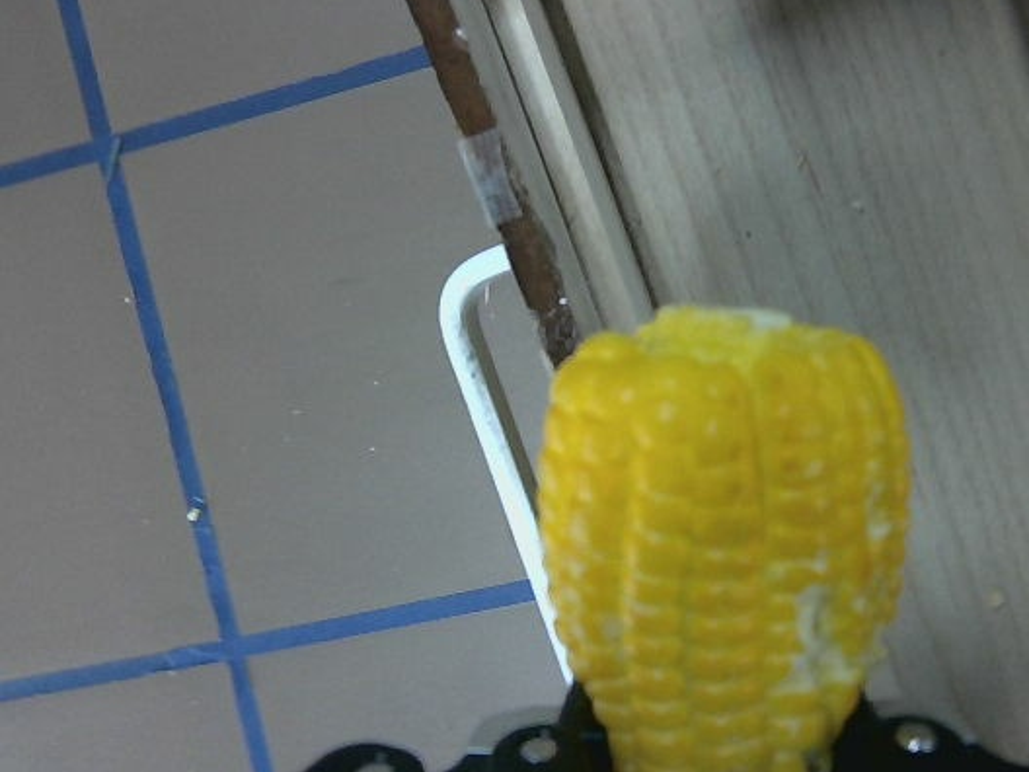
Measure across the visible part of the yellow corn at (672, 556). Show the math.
Real span ≈ 4.6 cm
Opposite edges: (546, 556), (901, 556)
Apparent span = 901 − 546 = 355 px
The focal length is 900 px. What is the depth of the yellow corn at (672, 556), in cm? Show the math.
Depth = focal length × real span ÷ apparent span = 900 × 4.6 ÷ 355 = 11.7 cm
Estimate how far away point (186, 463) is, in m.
0.419
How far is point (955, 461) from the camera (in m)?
0.234
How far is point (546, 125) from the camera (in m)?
0.220
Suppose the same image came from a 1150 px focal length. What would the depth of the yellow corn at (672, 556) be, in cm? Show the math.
Depth = focal length × real span ÷ apparent span = 1150 × 4.6 ÷ 355 = 14.9 cm
